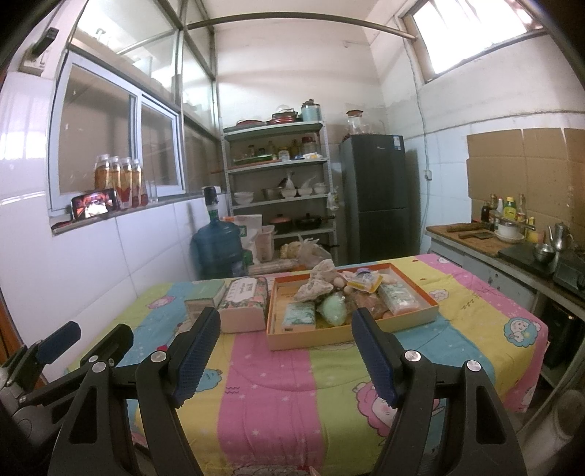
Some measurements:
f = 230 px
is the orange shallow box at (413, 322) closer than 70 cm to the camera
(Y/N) Y.
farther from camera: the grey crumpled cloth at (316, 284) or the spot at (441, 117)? spot at (441, 117)
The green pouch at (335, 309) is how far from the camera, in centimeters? 37.1
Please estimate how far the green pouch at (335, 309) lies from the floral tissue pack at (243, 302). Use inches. 6.3
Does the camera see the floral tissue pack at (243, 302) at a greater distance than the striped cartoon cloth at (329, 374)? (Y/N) Y.
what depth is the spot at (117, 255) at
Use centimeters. 53.6
